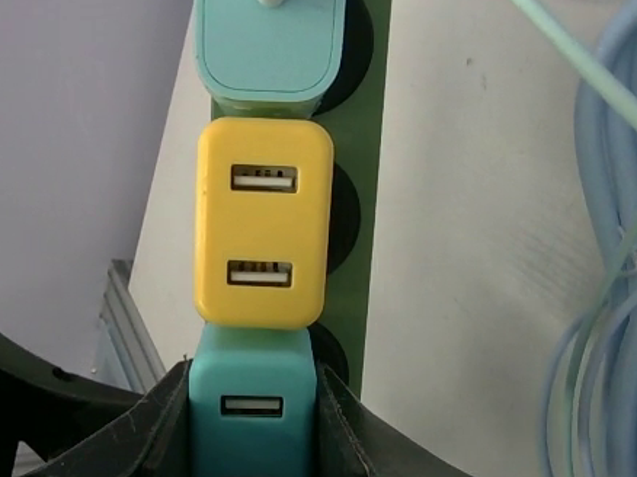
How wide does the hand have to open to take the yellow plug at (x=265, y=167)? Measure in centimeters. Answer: 2.4 centimeters
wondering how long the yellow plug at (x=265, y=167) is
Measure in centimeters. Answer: 3.8 centimeters
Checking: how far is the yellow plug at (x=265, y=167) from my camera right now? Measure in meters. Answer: 0.104 meters
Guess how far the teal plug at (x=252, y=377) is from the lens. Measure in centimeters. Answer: 11.3 centimeters
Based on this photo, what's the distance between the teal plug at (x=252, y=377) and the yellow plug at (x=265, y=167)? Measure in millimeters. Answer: 40 millimeters
